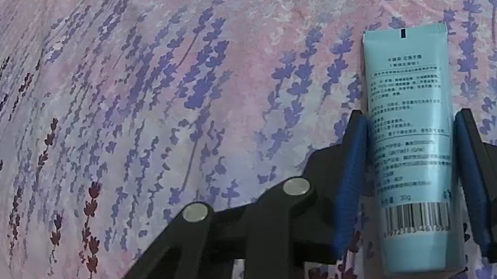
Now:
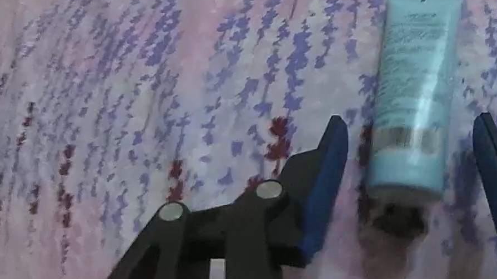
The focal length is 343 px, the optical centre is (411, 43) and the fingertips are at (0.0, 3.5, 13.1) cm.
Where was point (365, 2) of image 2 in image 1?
[453, 62]
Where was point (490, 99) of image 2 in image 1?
out of view
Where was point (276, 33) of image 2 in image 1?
[345, 91]
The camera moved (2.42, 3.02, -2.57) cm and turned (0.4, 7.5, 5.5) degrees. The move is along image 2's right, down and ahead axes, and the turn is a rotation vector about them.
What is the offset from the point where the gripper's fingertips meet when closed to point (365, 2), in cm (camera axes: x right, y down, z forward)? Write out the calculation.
In image 1: (453, 62)
Lens distortion: small
Without the rotation = (453, 62) rotated by (-0.4, -7.5, -5.5) degrees = (410, 62)
Parallax in y = 62 - 2 = 60 px
Pixels from centre = 62 - 43 = 19 px
Depth = (focal length * move down - pixels from centre * move ahead) / parallax = (343 * 3.02 - 19 * (-2.57)) / 60 = (1035.86 - (-48.83)) / 60 = 1084.69 / 60 = 18.1 cm
Right of the camera = (x - centre x) * depth / focal length = (365 - 411) * 18.1 / 343 = -2.4 cm
Down from the camera = (y - centre y) * depth / focal length = (2 - 43) * 18.1 / 343 = -2.2 cm
From the fingertips = (right, down, depth) - fingertips = (-2.4, -2.2, 18.1) - (0.0, 3.5, 13.1) = (-2.4, -5.7, 5.0) cm
If I closed now, would that point be between the fingertips? no
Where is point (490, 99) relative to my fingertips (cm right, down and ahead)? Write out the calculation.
In image 1: out of view, so can't triangulate
Depth: about 14.5 cm
Right of the camera = (x - centre x) * depth / focal length = (490 - 411) * 14.5 / 343 = 3.3 cm
Down from the camera = (y - centre y) * depth / focal length = (99 - 43) * 14.5 / 343 = 2.4 cm
From the fingertips = (right, down, depth) - fingertips = (3.3, 2.4, 14.5) - (0.0, 3.5, 13.1) = (3.3, -1.1, 1.4) cm
If I closed now, would that point be between the fingertips? no
